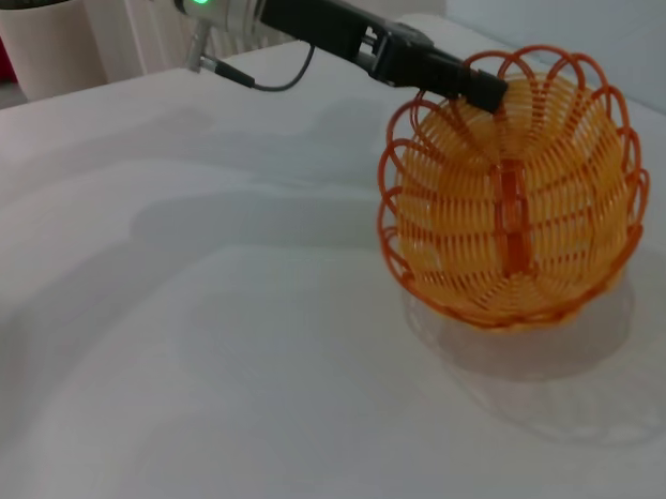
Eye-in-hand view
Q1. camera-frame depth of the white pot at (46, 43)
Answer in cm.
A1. 156

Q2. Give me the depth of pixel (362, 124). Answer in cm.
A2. 57

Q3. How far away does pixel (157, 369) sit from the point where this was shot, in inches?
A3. 14

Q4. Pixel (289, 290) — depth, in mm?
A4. 390

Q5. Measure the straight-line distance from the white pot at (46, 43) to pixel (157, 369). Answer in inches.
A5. 57

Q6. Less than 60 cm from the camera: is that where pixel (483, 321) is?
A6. Yes.

